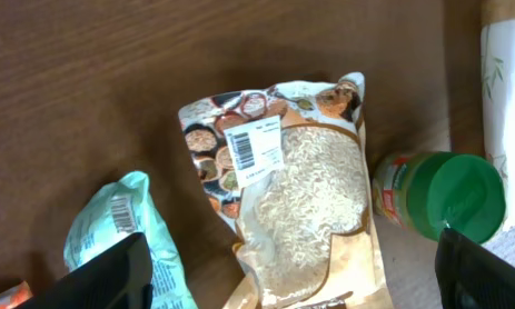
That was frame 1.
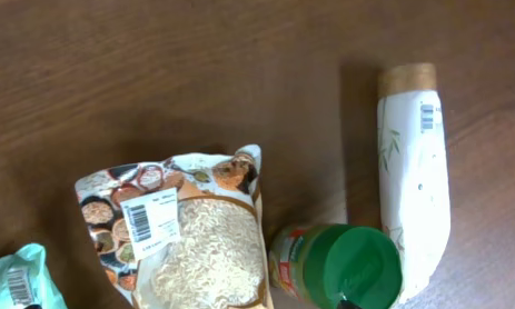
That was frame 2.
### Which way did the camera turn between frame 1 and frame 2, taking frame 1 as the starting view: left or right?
right

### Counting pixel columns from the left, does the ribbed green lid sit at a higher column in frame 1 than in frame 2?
yes

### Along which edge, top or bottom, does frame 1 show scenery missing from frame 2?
bottom

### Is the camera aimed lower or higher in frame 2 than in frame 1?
higher

